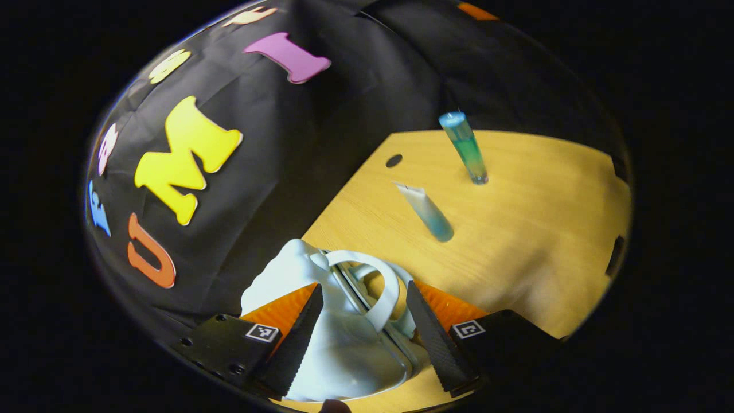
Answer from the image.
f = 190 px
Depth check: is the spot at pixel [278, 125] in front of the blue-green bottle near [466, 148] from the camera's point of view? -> no
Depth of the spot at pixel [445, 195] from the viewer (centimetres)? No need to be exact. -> 33
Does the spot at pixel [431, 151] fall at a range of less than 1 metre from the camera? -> yes
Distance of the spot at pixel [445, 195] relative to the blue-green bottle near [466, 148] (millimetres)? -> 121
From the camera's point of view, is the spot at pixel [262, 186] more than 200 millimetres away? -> yes
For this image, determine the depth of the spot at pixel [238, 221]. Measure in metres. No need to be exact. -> 0.42
